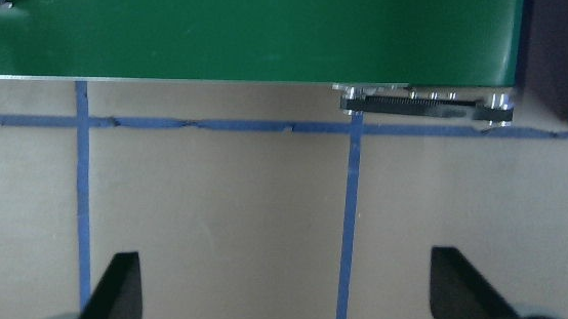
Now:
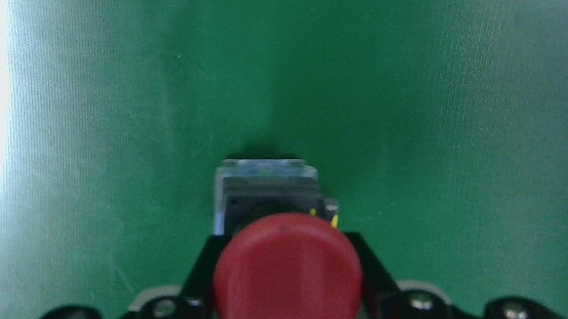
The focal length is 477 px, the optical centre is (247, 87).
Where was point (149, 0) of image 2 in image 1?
out of view
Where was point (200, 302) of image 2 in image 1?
on the gripper
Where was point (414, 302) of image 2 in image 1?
on the gripper
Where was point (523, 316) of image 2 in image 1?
on the gripper
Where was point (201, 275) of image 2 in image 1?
on the gripper
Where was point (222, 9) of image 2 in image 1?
out of view
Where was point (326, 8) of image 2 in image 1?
out of view
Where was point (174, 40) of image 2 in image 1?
out of view
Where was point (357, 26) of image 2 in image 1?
out of view
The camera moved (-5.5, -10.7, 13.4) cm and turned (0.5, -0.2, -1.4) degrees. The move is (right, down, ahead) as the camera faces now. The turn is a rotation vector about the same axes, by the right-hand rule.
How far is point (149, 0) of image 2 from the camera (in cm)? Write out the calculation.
Match in image 1: out of view, so can't triangulate
Estimated depth ≈ 18.0 cm
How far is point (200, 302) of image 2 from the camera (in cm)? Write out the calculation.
Match in image 1: it moves with the camera, so can't triangulate
Estimated depth ≈ 11.3 cm
